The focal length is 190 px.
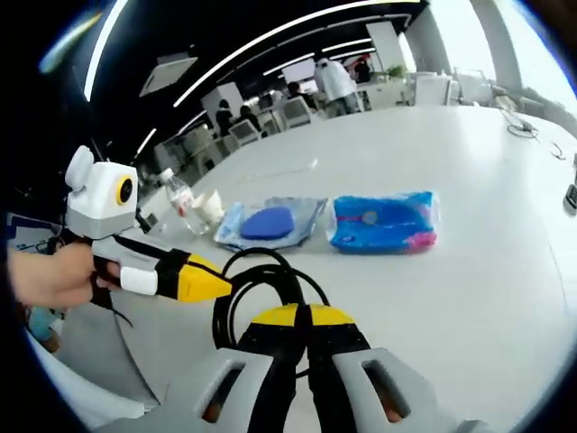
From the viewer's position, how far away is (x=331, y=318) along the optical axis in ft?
0.277

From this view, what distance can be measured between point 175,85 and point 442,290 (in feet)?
17.038

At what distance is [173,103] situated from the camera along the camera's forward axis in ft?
11.854

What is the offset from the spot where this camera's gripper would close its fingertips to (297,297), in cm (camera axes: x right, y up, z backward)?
(-1.2, -0.1, -0.5)

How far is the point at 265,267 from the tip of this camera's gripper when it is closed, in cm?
5.8

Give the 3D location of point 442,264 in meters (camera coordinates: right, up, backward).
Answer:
(0.156, -0.048, -0.162)

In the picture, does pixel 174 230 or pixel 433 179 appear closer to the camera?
pixel 433 179

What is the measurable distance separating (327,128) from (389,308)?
2.512 feet

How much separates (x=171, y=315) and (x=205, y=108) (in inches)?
222.60

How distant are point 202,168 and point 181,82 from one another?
7.908 ft

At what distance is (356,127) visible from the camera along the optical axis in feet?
2.072

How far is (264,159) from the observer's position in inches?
27.95

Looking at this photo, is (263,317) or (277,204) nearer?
(263,317)

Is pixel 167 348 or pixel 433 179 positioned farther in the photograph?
pixel 433 179

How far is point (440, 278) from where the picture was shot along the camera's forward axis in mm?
153

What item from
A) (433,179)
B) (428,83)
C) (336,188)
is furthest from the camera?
(428,83)

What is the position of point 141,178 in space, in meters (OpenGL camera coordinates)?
(-4.214, 1.128, -3.693)

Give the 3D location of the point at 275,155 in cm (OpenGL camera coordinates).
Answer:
(-9.0, 24.4, -68.7)

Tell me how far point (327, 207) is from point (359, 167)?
14.1 cm

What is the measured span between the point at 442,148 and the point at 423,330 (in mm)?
402

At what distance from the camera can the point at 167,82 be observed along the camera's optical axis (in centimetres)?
219.9

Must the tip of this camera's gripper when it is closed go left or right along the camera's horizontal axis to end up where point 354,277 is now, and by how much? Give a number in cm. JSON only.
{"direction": "right", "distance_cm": 5.1}

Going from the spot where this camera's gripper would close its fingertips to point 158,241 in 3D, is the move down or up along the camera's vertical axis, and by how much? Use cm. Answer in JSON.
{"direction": "up", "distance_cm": 3.3}

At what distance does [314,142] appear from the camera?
0.640 m

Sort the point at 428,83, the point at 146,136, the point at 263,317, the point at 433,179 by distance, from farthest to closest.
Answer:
the point at 146,136, the point at 428,83, the point at 433,179, the point at 263,317

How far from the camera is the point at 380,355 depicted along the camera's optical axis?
0.168 feet

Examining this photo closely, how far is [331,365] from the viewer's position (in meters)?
0.051
